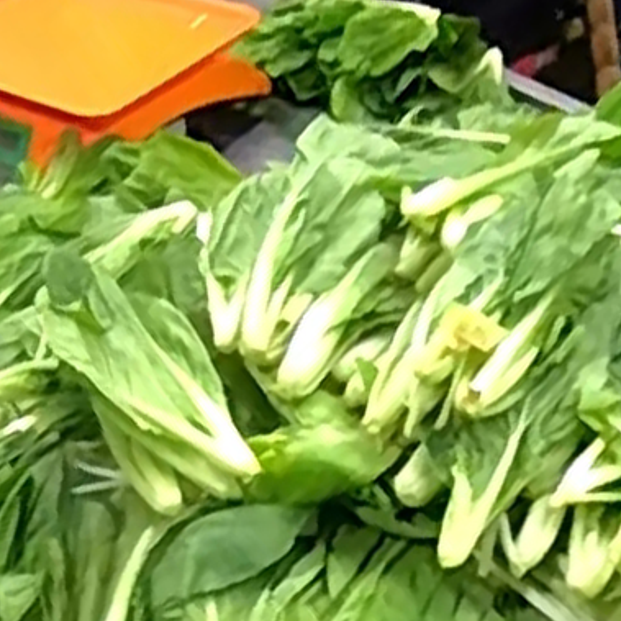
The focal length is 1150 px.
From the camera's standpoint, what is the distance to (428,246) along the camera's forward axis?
569 mm

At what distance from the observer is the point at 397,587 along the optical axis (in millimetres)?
532

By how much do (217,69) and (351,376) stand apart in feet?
1.91

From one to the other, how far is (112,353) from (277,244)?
0.11 metres

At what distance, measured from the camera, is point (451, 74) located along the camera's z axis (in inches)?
42.85

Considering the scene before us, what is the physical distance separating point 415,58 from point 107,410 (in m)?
0.64

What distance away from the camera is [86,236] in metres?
0.82

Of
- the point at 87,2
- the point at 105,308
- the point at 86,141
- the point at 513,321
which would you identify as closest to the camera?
the point at 513,321

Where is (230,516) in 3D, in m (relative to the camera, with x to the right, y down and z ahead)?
(-0.038, 0.099, 0.543)

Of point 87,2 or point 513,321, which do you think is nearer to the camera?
point 513,321

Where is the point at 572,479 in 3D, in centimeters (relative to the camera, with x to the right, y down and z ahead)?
(10.9, 7.1, 48.7)

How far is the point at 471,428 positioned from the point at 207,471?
5.04 inches

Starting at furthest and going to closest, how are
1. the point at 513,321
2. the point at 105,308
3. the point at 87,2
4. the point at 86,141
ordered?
the point at 87,2 > the point at 86,141 > the point at 105,308 > the point at 513,321

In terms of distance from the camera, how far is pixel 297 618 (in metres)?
0.52

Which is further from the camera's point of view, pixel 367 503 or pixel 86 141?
pixel 86 141

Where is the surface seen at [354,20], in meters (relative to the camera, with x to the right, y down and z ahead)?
(0.040, -0.268, 1.091)

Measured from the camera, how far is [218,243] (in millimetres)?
620

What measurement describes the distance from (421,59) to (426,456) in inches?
25.53

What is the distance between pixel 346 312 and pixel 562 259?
4.52 inches

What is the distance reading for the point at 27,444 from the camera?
2.042 ft

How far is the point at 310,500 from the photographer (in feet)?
1.81

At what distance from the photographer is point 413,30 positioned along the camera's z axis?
108.5cm

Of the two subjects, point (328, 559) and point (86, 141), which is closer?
point (328, 559)
